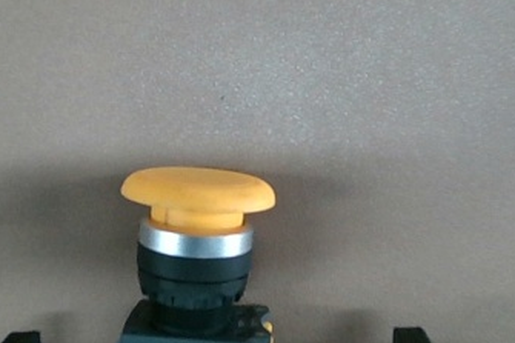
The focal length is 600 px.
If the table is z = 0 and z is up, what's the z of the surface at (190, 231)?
20 millimeters
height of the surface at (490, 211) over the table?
0 millimeters
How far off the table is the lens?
172 millimeters
